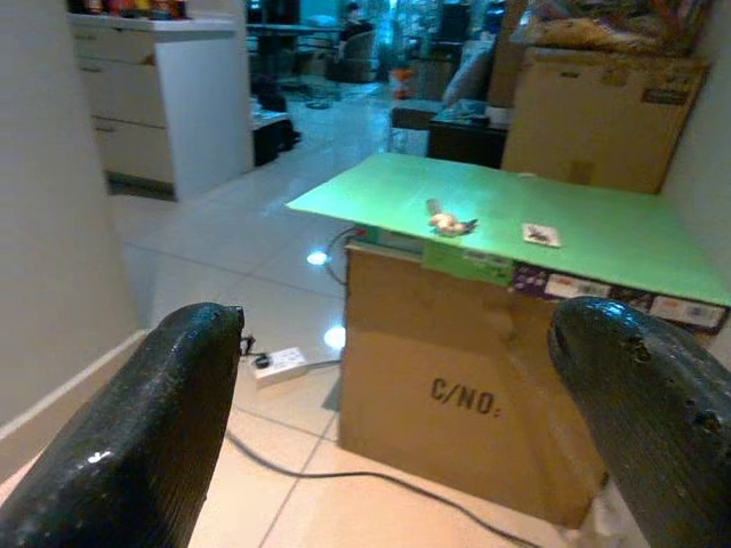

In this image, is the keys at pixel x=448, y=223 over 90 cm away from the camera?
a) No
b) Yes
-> a) No
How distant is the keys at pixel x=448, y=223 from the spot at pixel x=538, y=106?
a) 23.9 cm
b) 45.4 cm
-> b) 45.4 cm
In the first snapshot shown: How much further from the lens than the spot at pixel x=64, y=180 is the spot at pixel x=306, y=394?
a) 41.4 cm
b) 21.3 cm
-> b) 21.3 cm
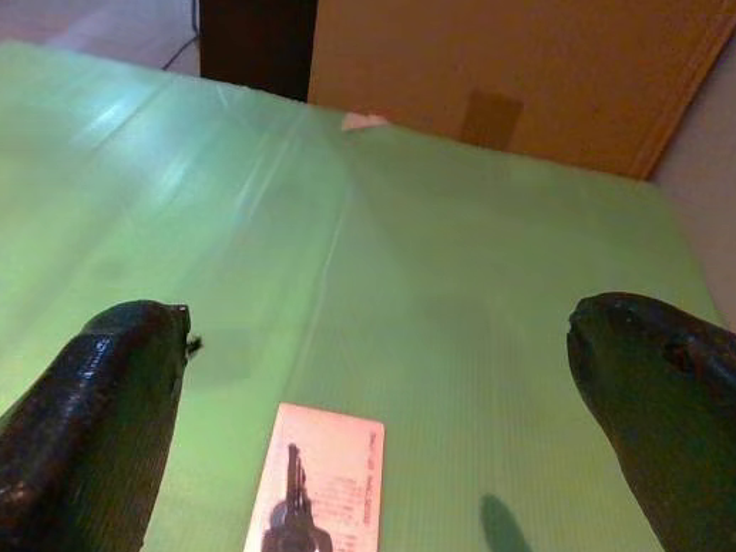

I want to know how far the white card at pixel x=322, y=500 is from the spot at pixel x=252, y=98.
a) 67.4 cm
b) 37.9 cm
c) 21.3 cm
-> b) 37.9 cm
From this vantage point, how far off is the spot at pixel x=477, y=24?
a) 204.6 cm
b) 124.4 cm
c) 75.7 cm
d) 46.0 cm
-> d) 46.0 cm
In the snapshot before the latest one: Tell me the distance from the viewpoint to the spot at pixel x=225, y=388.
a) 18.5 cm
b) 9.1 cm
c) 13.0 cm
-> b) 9.1 cm
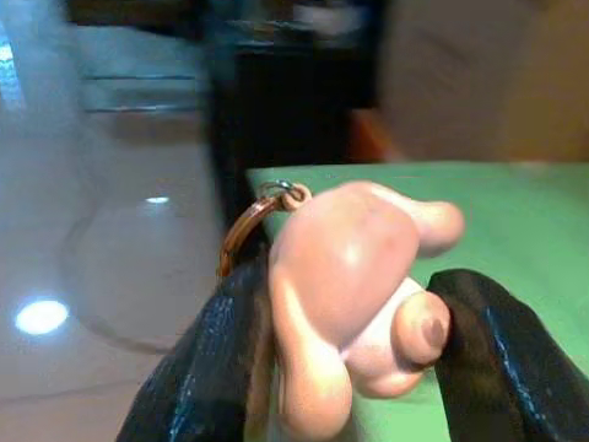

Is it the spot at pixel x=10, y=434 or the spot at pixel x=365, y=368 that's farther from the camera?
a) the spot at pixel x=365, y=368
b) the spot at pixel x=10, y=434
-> b) the spot at pixel x=10, y=434
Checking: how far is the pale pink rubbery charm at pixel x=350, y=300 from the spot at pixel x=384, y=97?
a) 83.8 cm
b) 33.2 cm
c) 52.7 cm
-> a) 83.8 cm
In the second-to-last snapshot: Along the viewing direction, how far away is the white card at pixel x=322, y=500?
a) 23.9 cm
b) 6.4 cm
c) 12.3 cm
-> a) 23.9 cm
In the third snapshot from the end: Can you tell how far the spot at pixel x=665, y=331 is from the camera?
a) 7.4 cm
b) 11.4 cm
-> a) 7.4 cm
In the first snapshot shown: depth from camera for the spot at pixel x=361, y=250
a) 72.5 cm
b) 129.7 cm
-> a) 72.5 cm
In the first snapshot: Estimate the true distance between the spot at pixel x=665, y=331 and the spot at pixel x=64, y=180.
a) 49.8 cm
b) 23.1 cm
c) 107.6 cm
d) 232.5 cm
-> c) 107.6 cm
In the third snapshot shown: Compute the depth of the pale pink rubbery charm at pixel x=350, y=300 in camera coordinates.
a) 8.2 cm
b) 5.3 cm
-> a) 8.2 cm
